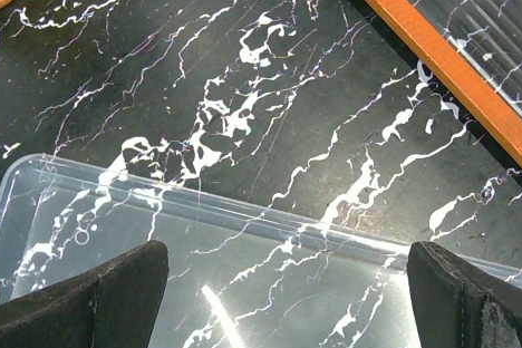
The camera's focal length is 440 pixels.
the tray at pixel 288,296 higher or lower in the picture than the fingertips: lower
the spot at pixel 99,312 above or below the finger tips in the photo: below
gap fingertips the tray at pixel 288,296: 16.3 centimetres
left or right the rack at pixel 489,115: right
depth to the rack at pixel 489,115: 28.7 centimetres
